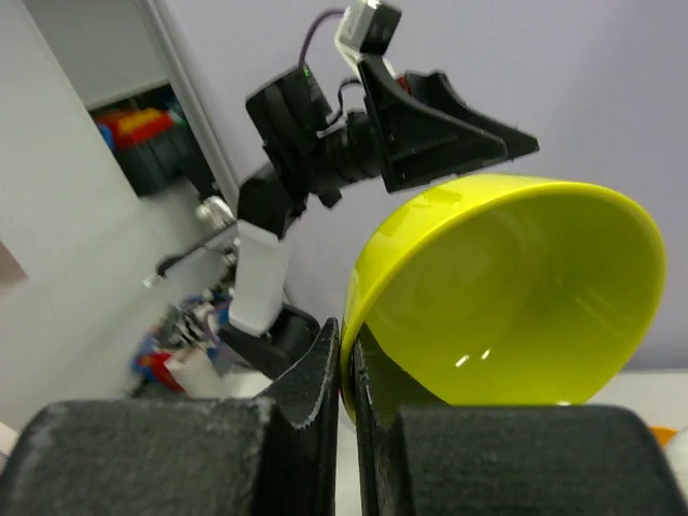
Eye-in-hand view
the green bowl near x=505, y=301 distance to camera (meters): 0.2
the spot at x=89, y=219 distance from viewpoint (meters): 2.2
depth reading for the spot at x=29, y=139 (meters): 2.0
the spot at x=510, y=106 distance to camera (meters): 0.6
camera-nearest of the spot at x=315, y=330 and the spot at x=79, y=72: spot at x=315, y=330
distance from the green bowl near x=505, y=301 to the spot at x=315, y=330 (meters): 0.5
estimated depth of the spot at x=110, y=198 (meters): 2.3
